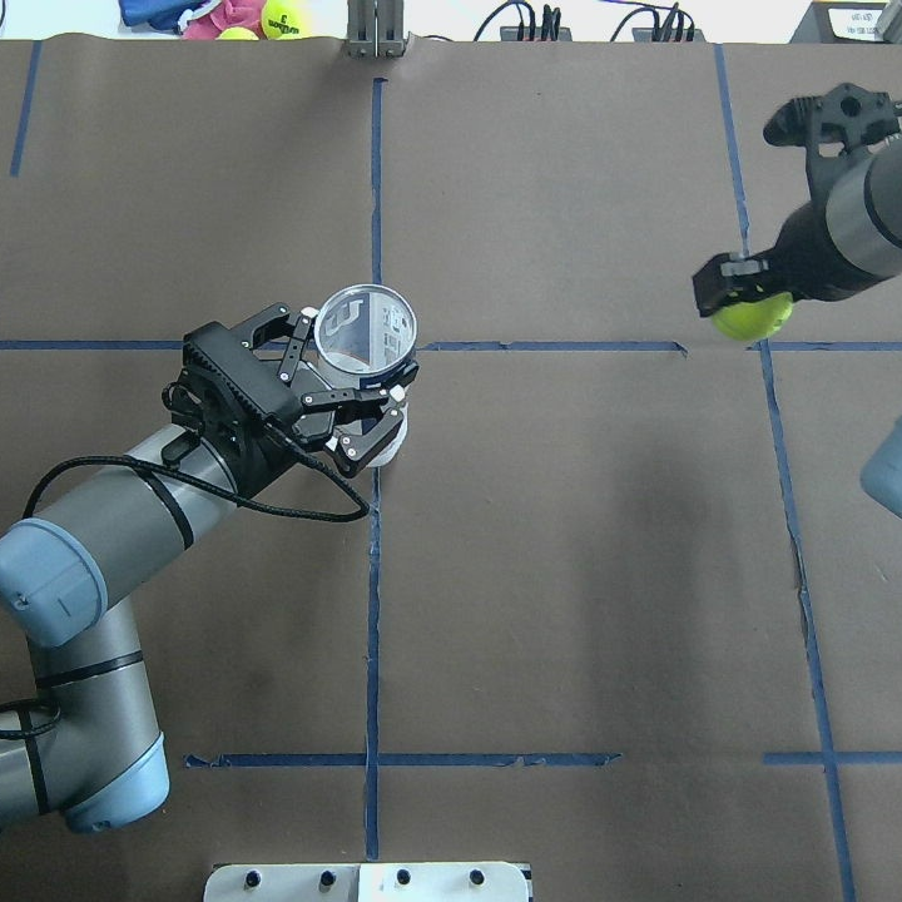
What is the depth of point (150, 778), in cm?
61.2
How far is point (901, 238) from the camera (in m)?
0.515
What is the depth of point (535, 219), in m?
0.951
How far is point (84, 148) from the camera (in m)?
0.977
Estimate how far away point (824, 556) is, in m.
0.823
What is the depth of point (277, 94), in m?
1.015
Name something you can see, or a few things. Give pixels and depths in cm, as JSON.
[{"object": "aluminium frame post", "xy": [375, 28], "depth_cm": 99.1}, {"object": "yellow tennis ball on desk", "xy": [278, 19], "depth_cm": 112.5}, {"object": "pink and blue cloth pile", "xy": [187, 19], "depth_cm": 115.6}]
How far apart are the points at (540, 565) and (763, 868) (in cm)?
30.8
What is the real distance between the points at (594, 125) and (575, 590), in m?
0.535
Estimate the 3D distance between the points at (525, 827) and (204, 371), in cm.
47.5
